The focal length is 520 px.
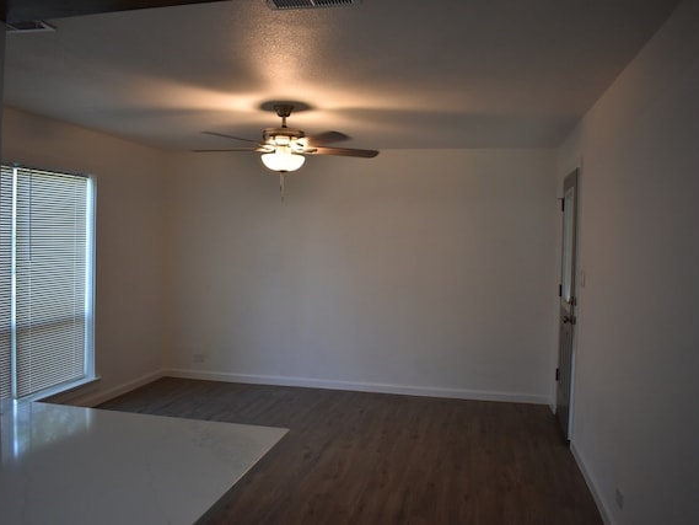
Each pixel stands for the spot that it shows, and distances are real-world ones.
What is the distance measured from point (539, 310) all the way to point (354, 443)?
7.58 feet

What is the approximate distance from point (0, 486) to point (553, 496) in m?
3.08

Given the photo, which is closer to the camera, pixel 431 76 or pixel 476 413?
pixel 431 76

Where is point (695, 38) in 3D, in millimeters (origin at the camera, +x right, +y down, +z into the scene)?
(1215, -784, 1861)

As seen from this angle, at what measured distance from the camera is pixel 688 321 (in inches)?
71.6

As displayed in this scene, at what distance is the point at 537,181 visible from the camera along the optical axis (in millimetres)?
5144

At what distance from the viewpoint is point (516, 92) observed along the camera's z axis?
126 inches

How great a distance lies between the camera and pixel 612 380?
9.36 ft

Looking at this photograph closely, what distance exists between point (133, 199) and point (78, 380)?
1824mm

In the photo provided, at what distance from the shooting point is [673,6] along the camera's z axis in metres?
2.00

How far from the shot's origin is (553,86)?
10.0 feet

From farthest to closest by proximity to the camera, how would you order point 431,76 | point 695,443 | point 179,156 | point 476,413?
point 179,156, point 476,413, point 431,76, point 695,443

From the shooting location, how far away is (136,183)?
533cm

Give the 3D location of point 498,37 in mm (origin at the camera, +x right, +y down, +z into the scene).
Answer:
(658, -997, 2334)

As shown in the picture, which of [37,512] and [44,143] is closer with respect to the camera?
[37,512]

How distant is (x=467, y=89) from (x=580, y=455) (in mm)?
2598

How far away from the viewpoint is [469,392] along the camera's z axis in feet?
17.5

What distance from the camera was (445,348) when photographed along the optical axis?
5357 mm

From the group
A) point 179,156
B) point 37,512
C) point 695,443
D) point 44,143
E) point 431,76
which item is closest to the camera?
point 37,512

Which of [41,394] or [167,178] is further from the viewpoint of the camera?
[167,178]

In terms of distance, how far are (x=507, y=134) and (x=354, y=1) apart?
281 cm

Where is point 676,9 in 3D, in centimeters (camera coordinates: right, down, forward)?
(124, -96, 202)

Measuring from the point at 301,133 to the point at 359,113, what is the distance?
1.50ft
